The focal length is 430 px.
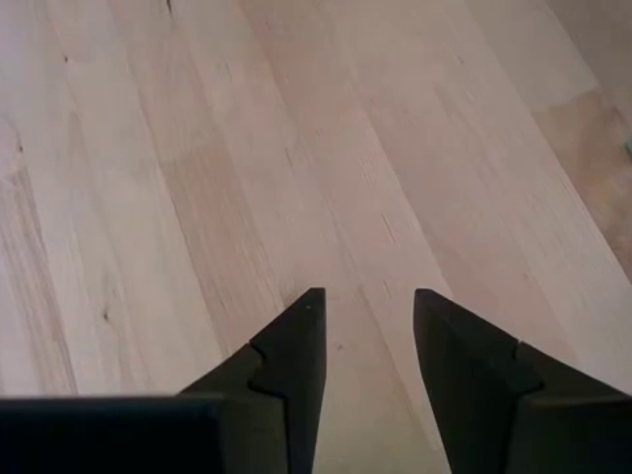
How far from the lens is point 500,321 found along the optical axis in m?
0.238

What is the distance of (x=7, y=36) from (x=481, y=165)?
37.1 cm

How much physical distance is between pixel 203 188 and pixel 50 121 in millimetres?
134

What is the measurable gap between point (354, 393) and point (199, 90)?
0.227 metres

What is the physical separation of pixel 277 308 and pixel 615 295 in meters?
0.194

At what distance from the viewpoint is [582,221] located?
0.794 ft

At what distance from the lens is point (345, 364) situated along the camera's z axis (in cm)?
24.8

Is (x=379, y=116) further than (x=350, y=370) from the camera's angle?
Yes

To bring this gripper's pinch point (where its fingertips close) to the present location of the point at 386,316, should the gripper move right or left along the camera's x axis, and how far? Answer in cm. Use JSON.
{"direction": "right", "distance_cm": 2.6}

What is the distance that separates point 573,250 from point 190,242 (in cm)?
23.4

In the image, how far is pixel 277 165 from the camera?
28.1 cm

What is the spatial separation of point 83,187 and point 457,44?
0.273 meters

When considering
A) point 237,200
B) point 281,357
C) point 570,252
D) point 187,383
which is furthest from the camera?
point 237,200

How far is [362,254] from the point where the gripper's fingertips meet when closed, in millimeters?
152

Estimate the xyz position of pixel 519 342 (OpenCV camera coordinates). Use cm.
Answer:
(3.6, 1.9, 7.3)

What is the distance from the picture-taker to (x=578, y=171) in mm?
248

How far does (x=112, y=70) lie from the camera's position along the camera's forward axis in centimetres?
31.9

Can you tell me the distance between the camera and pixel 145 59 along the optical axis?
1.038 ft

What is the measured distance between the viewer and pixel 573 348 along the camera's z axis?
229 millimetres

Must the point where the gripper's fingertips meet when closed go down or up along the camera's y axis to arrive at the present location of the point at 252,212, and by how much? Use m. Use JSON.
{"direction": "up", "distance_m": 0.034}

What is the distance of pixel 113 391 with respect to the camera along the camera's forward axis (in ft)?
0.876

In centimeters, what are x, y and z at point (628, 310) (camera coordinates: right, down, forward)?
(17.4, 4.1, 22.8)

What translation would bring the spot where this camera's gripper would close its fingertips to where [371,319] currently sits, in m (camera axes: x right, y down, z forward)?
(0.018, 0.030, 0.142)

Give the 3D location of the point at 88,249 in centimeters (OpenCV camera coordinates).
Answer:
(-15.1, 0.8, 29.1)

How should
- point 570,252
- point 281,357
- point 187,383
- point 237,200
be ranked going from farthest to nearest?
point 237,200 → point 187,383 → point 570,252 → point 281,357

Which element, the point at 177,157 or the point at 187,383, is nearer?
the point at 187,383
